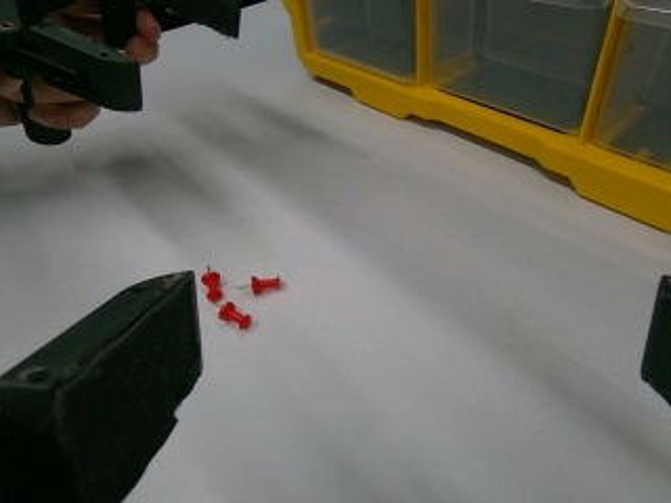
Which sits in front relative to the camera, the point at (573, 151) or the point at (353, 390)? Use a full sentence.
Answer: Depth-wise, of the point at (573, 151) and the point at (353, 390), the nearer is the point at (353, 390).
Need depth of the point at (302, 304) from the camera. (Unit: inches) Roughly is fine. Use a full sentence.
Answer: The range from the camera to the point at (302, 304) is 8 inches.
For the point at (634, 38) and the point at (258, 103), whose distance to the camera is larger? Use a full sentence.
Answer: In terms of distance to the camera, between the point at (634, 38) and the point at (258, 103) the larger belongs to the point at (258, 103).
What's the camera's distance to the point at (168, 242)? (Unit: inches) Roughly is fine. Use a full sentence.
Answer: From the lens, the point at (168, 242) is about 10 inches away.
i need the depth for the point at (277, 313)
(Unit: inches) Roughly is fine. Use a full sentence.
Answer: The range from the camera to the point at (277, 313) is 8 inches.
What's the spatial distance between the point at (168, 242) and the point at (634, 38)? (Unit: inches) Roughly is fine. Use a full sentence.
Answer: The point at (168, 242) and the point at (634, 38) are 10 inches apart.
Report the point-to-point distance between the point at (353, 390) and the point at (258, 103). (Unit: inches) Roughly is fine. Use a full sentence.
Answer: The real-world distance between the point at (353, 390) and the point at (258, 103) is approximately 11 inches.
